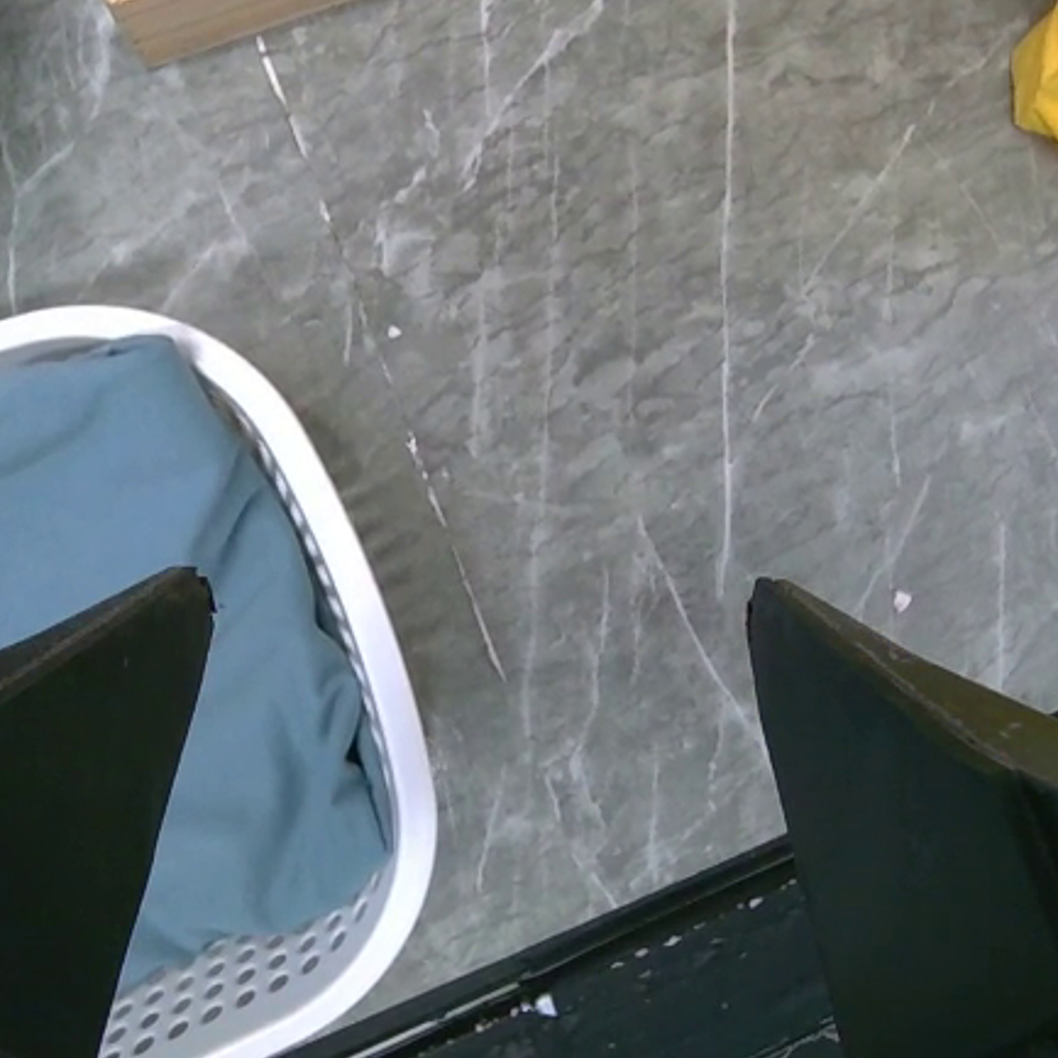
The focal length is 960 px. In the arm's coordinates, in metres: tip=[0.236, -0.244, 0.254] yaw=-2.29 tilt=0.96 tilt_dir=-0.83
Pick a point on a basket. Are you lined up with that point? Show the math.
Basket: pixel (252, 1000)
Going straight down, the gripper lands at: (415, 567)
Error right in the image ≈ -0.053 m
Error up in the image ≈ -0.140 m
Image right, in the arm's axes = (cos(yaw), sin(yaw)) = (cos(-2.29), sin(-2.29)) = (-0.659, -0.752)
Image up, in the arm's axes = (-sin(yaw), cos(yaw)) = (0.752, -0.659)
Move = error right × image right + error up × image up = -0.053 × (-0.659, -0.752) + (-0.140) × (0.752, -0.659) = (-0.070, 0.132) m
Goal = tip + move = (0.236, -0.244) + (-0.070, 0.132) = (0.166, -0.112) m
Distance to move = √((-0.070)² + 0.132²) = 0.149 m
Lined up (within 0.02 m)? 0.149 ≥ 0.02, so no
